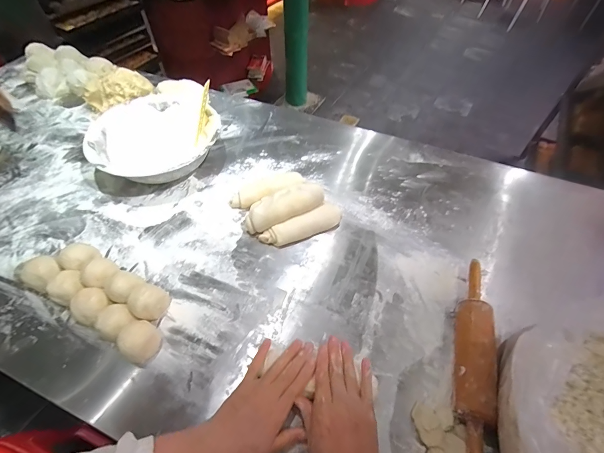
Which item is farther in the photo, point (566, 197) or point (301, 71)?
point (301, 71)

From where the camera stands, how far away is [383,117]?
2.23 metres

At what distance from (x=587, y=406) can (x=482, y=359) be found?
5.34 inches

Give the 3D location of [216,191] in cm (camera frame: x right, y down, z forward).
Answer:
(-19.0, -7.7, 69.4)

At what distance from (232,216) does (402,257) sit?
34.6 centimetres

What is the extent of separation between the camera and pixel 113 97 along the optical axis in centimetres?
84.2

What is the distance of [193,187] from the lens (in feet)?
2.29

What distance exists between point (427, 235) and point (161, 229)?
1.753 ft

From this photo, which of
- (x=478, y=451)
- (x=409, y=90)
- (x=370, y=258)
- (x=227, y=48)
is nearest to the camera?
(x=478, y=451)

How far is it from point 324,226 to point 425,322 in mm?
248

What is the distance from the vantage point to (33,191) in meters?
0.69

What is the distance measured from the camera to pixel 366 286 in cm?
56.2

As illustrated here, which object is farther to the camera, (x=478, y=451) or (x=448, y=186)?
(x=448, y=186)

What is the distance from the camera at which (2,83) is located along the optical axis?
3.064 feet

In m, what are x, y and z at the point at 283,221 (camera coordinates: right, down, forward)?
(-0.034, -0.009, 0.597)

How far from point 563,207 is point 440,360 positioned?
52.3 cm

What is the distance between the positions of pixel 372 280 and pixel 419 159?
0.37 m

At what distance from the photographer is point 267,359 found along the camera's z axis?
45.8cm

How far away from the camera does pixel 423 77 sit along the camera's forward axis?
2.42m

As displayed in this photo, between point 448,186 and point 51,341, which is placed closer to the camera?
point 51,341

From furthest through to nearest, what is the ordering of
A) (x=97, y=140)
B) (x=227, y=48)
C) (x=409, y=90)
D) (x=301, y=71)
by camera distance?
(x=409, y=90), (x=301, y=71), (x=227, y=48), (x=97, y=140)

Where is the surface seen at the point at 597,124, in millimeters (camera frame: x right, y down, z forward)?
(1362, -470, 1450)

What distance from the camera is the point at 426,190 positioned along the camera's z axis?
0.70 metres
